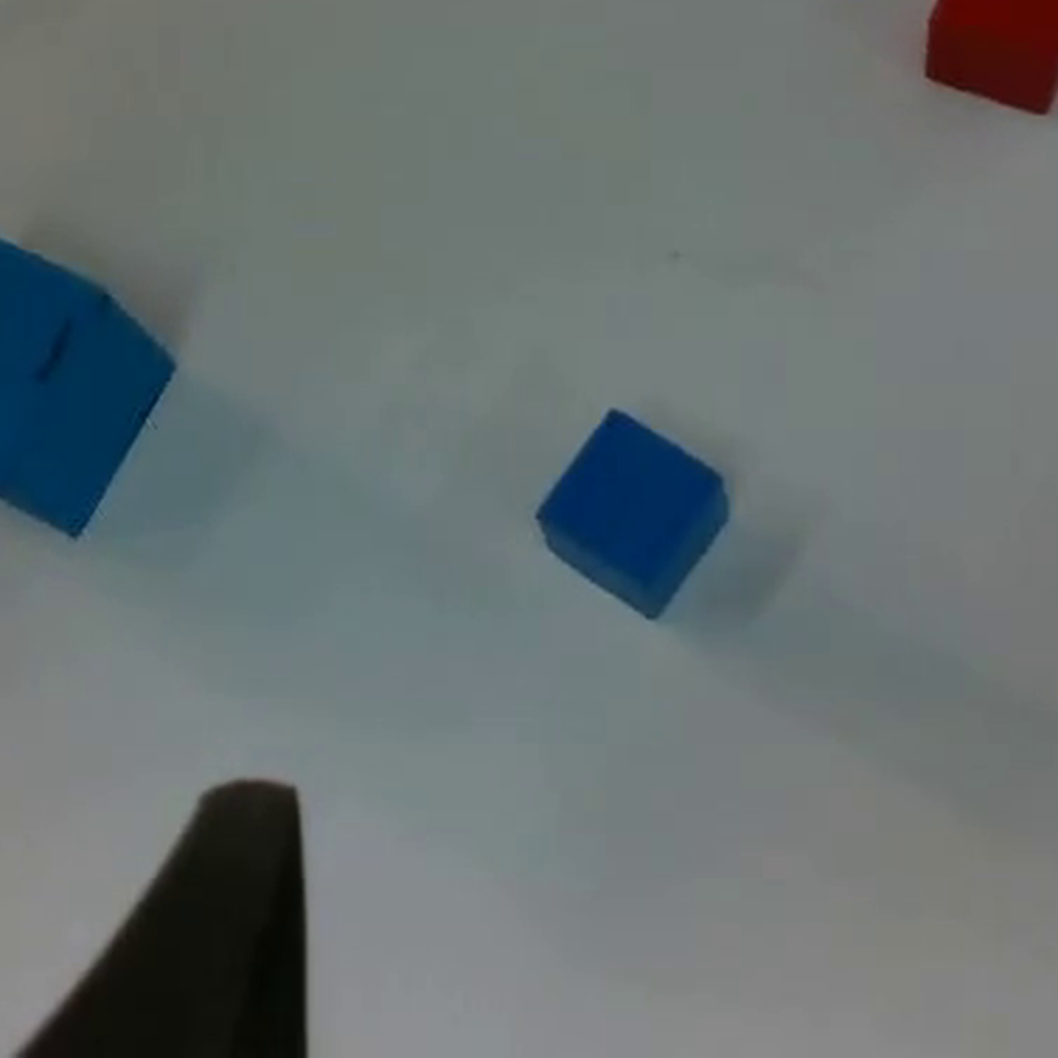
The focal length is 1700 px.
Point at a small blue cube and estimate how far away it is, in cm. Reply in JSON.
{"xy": [632, 509], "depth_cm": 35.4}
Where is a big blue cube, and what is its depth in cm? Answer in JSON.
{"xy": [4, 369], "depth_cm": 36.9}
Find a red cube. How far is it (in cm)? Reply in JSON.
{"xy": [1014, 4], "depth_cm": 37.6}
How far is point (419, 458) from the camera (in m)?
0.399
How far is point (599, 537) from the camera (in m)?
0.353
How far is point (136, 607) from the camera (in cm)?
40.2
